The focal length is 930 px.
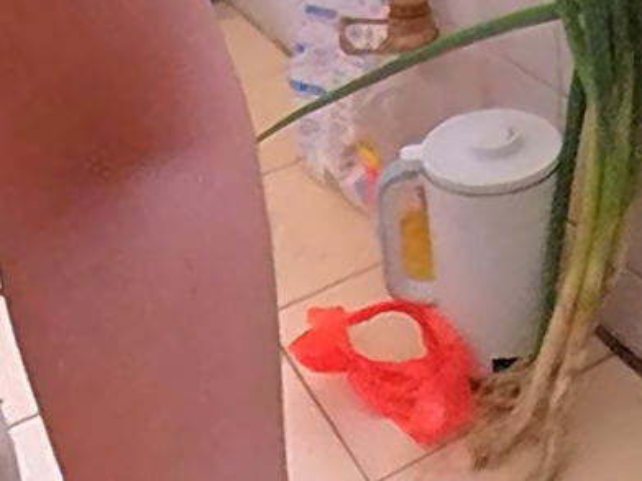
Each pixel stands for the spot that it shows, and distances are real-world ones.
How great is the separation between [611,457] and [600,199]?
0.248m

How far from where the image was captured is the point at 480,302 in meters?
0.956

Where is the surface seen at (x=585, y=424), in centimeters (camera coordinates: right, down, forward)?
(26.0, 18.2, 88.9)

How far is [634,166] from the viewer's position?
80.8 cm

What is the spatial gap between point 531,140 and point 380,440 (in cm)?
34.2

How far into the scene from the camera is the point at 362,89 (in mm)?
1021

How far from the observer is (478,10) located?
1.085 m

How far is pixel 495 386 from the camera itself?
3.068 feet

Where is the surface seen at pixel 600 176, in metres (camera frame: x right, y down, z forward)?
(0.260, -0.060, 0.839)

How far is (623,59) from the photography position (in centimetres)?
79.0

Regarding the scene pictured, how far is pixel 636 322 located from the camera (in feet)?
3.180

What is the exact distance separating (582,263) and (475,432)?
0.669 ft

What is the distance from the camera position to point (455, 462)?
912 millimetres

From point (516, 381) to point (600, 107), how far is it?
28.9 centimetres

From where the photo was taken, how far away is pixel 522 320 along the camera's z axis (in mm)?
927

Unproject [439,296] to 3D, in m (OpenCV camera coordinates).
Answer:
(0.127, 0.059, 0.983)
